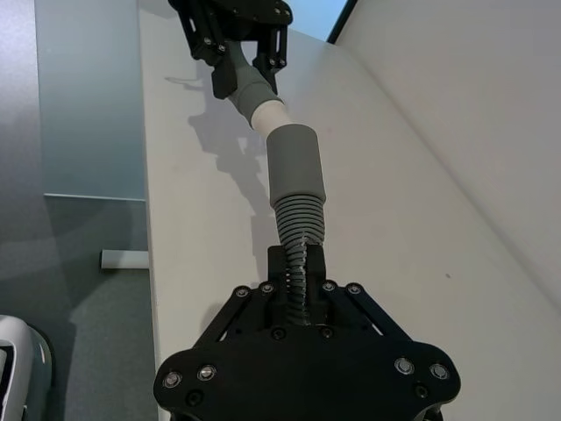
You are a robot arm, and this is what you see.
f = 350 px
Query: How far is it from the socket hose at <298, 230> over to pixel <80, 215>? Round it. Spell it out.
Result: One hundred twenty centimetres
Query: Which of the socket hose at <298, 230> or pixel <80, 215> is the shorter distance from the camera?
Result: The socket hose at <298, 230>
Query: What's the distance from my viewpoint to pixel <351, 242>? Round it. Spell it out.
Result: Thirty-seven centimetres
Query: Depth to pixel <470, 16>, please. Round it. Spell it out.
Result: Fifty-eight centimetres
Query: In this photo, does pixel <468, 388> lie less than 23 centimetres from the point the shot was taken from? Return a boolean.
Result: False
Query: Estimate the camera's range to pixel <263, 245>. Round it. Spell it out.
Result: Thirty-two centimetres
